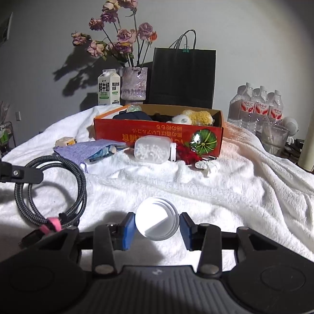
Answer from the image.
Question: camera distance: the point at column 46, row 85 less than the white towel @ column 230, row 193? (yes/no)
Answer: no

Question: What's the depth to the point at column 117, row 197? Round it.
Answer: 26 cm

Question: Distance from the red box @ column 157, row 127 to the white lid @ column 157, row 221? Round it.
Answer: 29 cm

